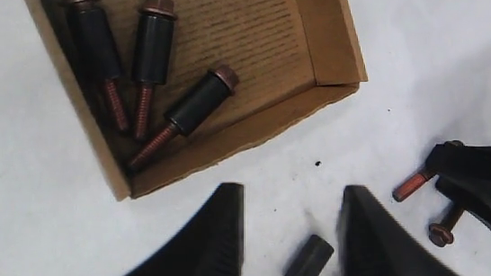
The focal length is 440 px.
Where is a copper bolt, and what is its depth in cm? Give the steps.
Position in the image: (441, 235)
Edges: (437, 246), (451, 205)
Size in the image = √((451 - 437)² + (246 - 205)²) = 43 px
Actual size ≈ 3.7 cm
Depth = focal length × actual size / size in the image = 440 × 3.7 / 43 = 37.9 cm
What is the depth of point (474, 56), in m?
0.39
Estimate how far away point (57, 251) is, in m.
0.23
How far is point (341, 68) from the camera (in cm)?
27.7
